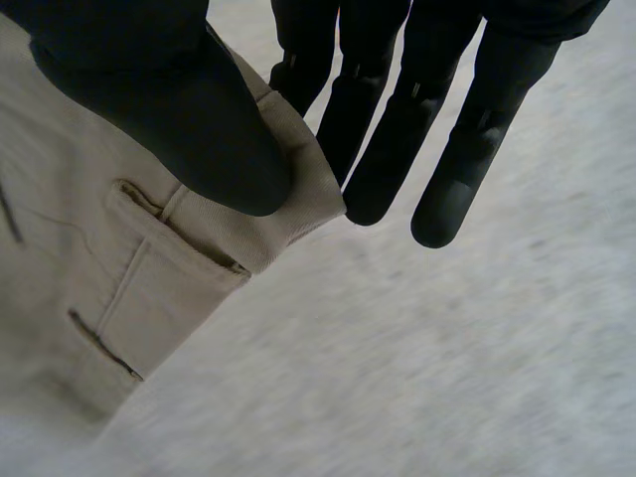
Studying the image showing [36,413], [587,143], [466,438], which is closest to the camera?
[36,413]

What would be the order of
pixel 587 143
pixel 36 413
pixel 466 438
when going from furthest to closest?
pixel 587 143 > pixel 466 438 > pixel 36 413

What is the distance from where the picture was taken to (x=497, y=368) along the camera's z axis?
0.614 metres

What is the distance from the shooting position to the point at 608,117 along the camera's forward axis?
74.3cm

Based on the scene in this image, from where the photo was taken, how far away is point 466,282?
0.630 metres

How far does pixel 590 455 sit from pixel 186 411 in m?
0.626

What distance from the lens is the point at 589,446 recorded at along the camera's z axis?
2.020ft

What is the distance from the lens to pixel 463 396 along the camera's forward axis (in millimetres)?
596

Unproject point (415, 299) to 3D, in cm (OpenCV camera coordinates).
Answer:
(15.8, 10.0, 61.1)

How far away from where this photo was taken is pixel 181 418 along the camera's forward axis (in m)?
0.523

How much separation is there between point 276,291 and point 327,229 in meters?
0.123

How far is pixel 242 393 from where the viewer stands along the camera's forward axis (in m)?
0.543

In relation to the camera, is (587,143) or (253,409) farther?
(587,143)

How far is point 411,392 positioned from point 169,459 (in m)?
0.350

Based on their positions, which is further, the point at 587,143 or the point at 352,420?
the point at 587,143

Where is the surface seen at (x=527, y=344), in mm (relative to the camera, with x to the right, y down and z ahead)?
(345, 177, 630)

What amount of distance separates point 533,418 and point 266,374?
0.424m

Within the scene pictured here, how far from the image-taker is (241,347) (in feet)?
1.815

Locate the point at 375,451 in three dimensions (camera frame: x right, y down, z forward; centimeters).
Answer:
(8.7, 31.1, 55.9)

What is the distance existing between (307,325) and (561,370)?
16.80 inches

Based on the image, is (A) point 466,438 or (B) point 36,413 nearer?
(B) point 36,413

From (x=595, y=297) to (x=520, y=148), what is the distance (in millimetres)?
289

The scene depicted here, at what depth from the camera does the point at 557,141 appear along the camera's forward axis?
71.2 cm
